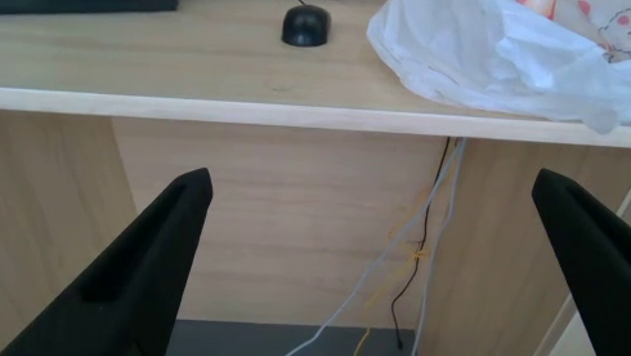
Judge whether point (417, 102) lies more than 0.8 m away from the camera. no
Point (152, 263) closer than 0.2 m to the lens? yes
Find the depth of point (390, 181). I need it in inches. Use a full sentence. Relative to the camera, point (390, 181) sits at a depth of 35.3 in.
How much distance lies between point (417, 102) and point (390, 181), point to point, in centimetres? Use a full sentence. A straight line from point (417, 102) to point (390, 181) would be 55.1 cm long.
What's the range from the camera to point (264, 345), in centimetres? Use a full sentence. In camera coordinates, point (264, 345) has a depth of 115.6 cm.
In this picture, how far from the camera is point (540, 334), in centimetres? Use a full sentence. From the lens, point (540, 334) is about 51.3 cm away.
